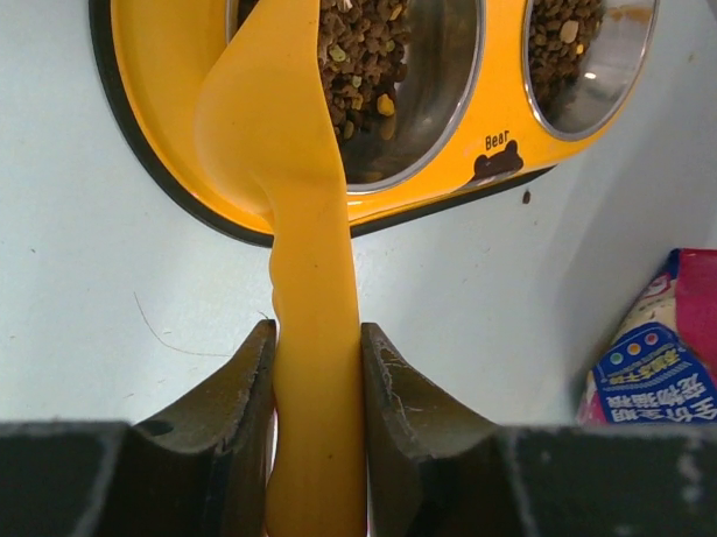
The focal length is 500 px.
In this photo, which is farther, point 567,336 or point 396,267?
point 567,336

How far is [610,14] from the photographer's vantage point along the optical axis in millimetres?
350

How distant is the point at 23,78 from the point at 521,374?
45.3 cm

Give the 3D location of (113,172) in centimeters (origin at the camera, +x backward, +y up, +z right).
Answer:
(-21.8, 4.3, -11.0)

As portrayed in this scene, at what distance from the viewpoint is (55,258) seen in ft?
0.70

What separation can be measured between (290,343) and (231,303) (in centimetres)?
16.5

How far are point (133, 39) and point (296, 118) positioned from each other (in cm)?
11.1

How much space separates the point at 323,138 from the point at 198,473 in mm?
108

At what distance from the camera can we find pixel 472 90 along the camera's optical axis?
0.27 m

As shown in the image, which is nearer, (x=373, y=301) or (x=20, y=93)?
(x=20, y=93)

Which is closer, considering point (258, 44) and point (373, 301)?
point (258, 44)

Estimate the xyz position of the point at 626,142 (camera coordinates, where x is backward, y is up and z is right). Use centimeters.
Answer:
(-46.6, 11.4, 24.2)

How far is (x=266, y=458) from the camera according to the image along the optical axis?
91 mm

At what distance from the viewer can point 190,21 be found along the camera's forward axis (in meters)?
0.19

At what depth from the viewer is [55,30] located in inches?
7.43

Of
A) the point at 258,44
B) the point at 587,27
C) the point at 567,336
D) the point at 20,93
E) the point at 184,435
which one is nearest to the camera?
the point at 184,435

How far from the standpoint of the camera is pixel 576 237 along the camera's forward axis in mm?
467

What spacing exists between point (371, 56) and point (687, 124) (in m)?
0.42

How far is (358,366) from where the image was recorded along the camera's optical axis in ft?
0.40

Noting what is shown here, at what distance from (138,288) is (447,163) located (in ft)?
0.57

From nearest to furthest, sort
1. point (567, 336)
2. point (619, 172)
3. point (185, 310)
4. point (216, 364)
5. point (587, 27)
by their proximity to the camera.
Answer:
point (185, 310) < point (216, 364) < point (587, 27) < point (619, 172) < point (567, 336)

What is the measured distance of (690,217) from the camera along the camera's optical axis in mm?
600

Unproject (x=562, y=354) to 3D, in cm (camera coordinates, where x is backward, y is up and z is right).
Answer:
(-52.6, -8.9, 20.9)
